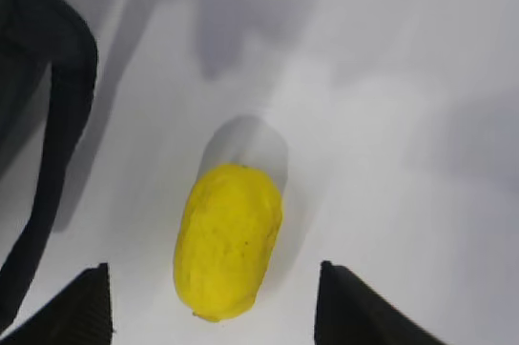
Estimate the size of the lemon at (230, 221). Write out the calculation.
Physical size ~ 6.7 cm
Edge pixels: (200, 316), (248, 167)
Size in the image = sqrt((248 - 200)**2 + (316 - 167)**2) = 157 px
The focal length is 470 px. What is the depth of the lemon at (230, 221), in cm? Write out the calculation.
Distance from the camera = focal length * physical size / size in the image = 470 * 6.7 / 157 = 20.1 cm
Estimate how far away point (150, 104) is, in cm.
23.3
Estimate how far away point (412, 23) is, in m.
0.217
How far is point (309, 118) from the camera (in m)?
0.224
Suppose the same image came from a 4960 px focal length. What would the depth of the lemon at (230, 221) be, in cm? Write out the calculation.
Distance from the camera = focal length * physical size / size in the image = 4960 * 6.7 / 157 = 211.7 cm
